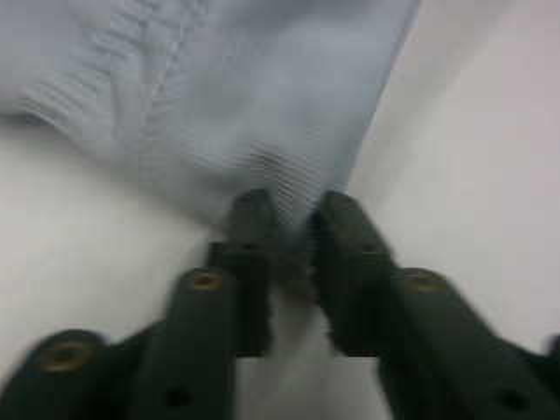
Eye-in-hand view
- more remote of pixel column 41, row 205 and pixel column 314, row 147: pixel column 41, row 205
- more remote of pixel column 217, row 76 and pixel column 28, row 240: pixel column 28, row 240
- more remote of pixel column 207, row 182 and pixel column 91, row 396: pixel column 207, row 182
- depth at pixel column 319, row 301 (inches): 3.9
